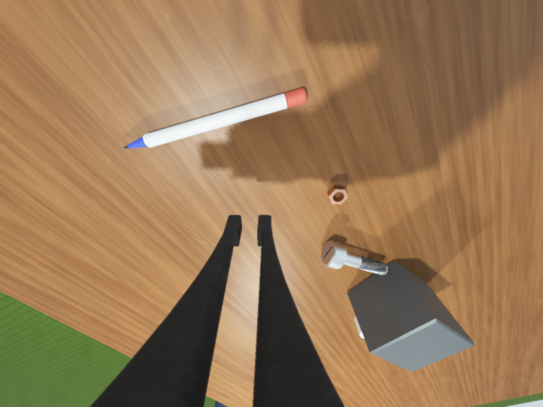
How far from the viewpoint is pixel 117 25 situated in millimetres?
111

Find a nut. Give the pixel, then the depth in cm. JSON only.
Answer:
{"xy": [339, 198], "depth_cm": 16.3}

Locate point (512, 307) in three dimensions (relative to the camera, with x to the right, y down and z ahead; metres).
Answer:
(0.284, 0.122, 0.246)

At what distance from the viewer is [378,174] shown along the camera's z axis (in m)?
0.157

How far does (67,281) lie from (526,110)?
402mm

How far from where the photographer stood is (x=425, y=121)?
0.454ft

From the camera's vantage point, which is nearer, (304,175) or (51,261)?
(304,175)

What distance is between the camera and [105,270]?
20.2cm

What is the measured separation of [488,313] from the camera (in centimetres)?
25.2

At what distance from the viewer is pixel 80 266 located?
19.9 centimetres

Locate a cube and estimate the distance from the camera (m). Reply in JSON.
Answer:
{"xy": [406, 319], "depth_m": 0.166}

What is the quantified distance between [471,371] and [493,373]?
42mm

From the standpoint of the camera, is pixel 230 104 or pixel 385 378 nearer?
pixel 230 104

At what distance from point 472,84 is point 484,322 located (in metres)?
0.297

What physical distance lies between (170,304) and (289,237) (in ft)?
0.521

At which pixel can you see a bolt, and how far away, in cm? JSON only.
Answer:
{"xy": [339, 256], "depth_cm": 17.1}

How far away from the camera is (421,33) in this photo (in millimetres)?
115

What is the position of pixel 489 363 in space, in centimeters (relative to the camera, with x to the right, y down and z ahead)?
(33.3, 24.5, 31.9)

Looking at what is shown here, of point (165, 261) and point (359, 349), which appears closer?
point (165, 261)

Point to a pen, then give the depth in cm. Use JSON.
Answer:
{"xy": [222, 119], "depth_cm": 12.7}

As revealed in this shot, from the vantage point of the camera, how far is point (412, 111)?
135 mm
